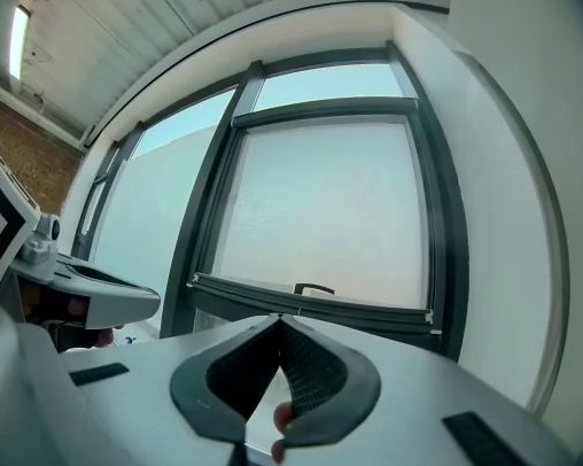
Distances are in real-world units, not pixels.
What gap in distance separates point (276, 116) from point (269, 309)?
75.6cm

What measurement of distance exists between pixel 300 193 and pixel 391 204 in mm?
295

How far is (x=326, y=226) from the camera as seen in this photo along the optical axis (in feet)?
1.750

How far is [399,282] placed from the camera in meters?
0.438

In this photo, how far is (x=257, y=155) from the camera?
2.205 feet

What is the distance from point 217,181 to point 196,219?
0.603 ft

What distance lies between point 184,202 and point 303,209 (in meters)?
0.574

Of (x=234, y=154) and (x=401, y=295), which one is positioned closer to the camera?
(x=401, y=295)

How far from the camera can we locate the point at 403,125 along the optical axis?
1.740ft

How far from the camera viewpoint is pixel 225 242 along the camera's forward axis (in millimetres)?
621

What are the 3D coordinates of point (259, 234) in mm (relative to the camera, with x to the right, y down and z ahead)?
(-109, 6, 590)

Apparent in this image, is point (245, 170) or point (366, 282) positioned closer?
point (366, 282)

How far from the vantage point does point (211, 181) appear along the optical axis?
2.198 feet

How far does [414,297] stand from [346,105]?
70.1 cm

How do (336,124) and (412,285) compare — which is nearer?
(412,285)

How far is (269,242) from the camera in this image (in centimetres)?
57.5

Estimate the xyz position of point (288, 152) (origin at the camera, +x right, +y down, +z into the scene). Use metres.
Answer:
(-0.008, -0.312, 0.630)

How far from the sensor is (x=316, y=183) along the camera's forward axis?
572 millimetres

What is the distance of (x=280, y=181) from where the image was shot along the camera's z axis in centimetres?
61.1

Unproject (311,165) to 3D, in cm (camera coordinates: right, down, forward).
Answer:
(7.3, -23.8, 58.9)

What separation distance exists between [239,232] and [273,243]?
14.5cm
